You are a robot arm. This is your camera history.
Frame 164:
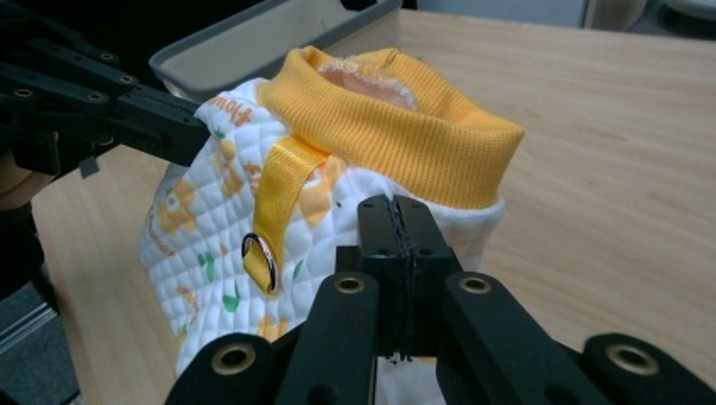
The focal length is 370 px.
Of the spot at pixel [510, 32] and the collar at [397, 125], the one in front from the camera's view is the collar at [397, 125].
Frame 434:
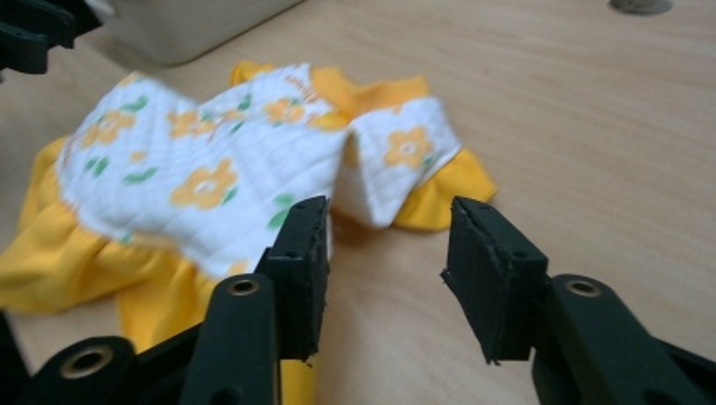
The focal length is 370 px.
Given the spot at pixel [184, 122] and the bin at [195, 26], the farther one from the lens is the bin at [195, 26].
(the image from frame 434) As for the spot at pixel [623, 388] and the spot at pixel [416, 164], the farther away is the spot at pixel [416, 164].
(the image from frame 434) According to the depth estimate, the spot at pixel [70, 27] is 242 millimetres from the camera.
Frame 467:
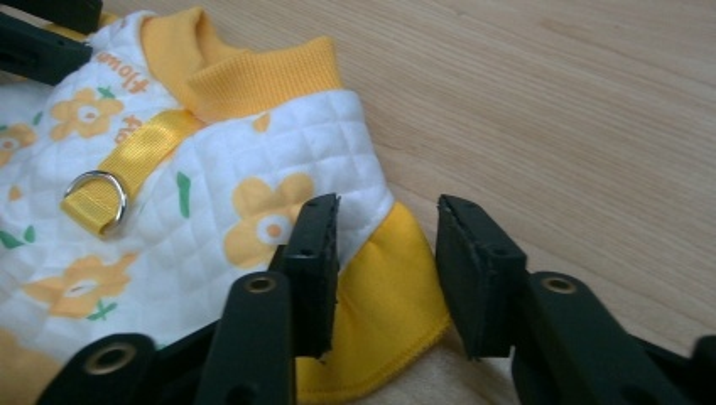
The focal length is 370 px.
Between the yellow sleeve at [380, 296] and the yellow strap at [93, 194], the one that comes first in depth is the yellow sleeve.
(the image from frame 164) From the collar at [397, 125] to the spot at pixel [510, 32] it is 442 millimetres.
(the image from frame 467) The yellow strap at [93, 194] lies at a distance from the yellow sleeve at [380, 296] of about 111 millimetres.
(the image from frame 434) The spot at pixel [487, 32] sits 340 millimetres from the camera.
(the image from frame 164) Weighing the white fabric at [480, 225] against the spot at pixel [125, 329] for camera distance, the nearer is the white fabric at [480, 225].
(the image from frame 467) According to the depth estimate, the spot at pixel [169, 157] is 120 millimetres from the camera.
